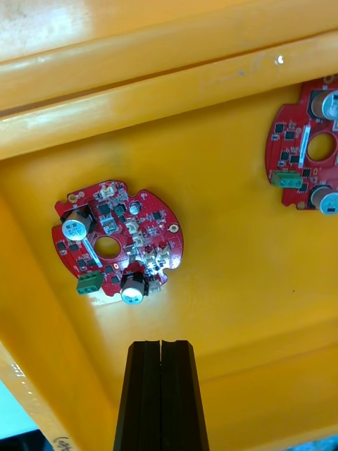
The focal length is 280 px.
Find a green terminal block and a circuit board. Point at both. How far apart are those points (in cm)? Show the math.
Green terminal block: pixel (91, 282), depth ≈ 19.7 cm
Circuit board: pixel (146, 234), depth ≈ 18.9 cm
Gap across the image ≈ 5.3 cm
Depth gap = 19.7 − 18.9 = 0.8 cm
Distance = √(gap across the image² + depth gap²) = √(5.3² + 0.8²) = 5.4 cm
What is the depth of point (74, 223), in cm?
16.9
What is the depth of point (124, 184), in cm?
17.3
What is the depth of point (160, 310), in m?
0.238
